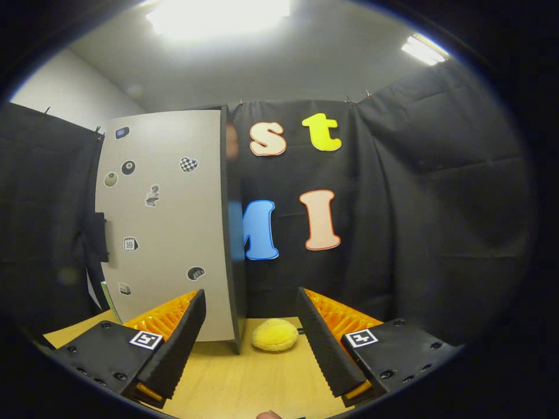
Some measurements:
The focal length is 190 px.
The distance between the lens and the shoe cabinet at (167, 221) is 35 cm.
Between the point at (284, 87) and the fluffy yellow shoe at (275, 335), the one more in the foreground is the fluffy yellow shoe at (275, 335).
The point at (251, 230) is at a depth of 82 cm.
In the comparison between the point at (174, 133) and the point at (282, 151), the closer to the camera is the point at (174, 133).
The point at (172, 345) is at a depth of 6 cm.
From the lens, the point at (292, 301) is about 81 cm away.
